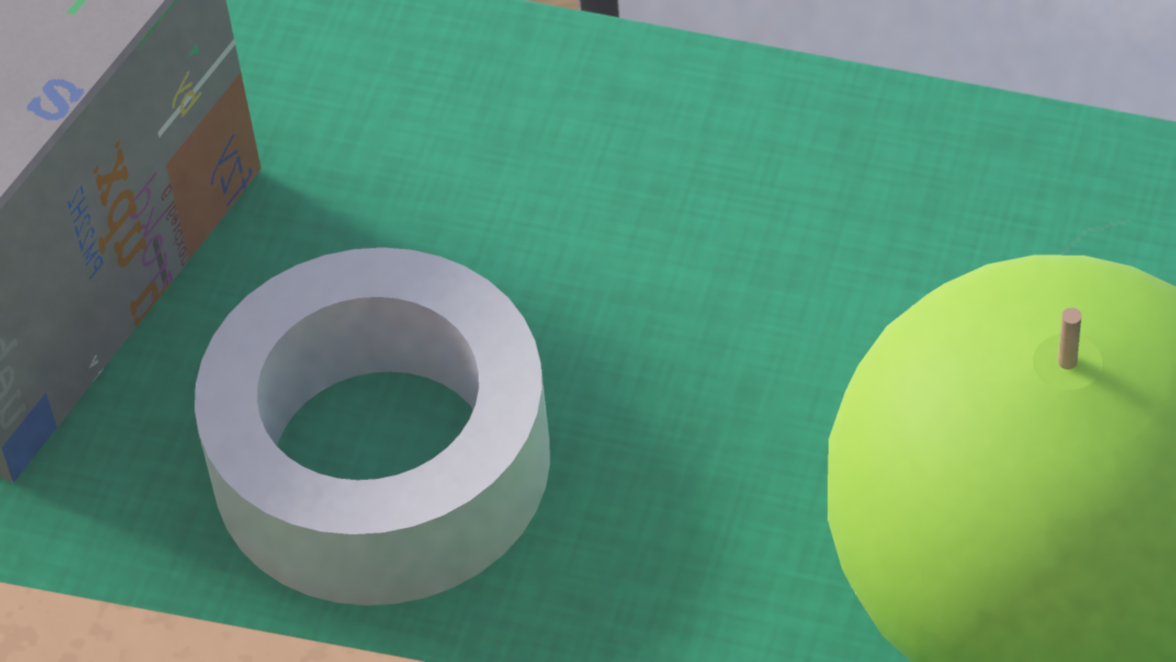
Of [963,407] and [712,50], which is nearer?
[963,407]

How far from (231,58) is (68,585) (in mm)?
83

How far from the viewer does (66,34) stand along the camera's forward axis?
0.506 meters

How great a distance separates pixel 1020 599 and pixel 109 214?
149 mm

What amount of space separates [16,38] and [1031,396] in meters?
0.156

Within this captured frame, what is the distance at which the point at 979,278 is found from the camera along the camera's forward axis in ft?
1.558

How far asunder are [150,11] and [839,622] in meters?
0.131

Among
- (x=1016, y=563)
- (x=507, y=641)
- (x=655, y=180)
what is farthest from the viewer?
(x=655, y=180)

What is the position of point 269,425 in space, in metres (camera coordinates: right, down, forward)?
(-0.047, 0.014, 0.520)

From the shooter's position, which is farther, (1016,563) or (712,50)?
(712,50)

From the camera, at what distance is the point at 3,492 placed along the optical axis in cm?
52.4

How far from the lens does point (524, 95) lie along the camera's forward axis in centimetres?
56.3

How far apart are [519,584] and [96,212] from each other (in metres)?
0.081

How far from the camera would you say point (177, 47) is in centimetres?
51.7

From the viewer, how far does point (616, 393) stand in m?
0.529

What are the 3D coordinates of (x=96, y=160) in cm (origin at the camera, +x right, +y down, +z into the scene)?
(-7.0, -2.4, 50.8)

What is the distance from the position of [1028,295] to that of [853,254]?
77 mm

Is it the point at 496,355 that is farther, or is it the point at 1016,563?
the point at 496,355

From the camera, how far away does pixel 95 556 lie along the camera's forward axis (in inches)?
20.35

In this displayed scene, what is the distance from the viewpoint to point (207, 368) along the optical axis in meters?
0.512

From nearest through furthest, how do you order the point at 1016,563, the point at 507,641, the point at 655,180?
the point at 1016,563, the point at 507,641, the point at 655,180

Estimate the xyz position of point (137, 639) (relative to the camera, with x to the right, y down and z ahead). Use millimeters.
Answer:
(-39, 27, 309)

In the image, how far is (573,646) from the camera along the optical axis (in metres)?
0.504
